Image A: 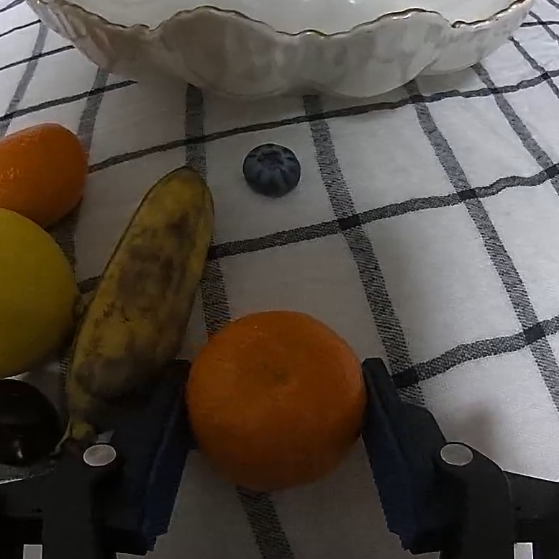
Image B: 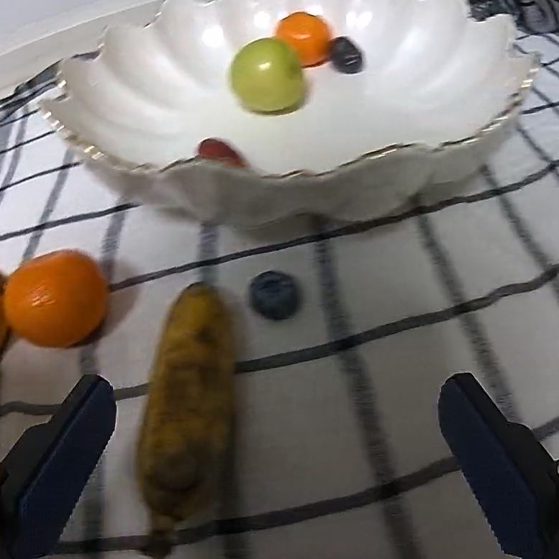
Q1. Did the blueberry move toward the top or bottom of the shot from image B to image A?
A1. Top.

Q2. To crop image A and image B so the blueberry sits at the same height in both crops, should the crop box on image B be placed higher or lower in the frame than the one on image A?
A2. Lower.

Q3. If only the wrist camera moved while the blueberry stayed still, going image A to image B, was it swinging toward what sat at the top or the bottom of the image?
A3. The top.

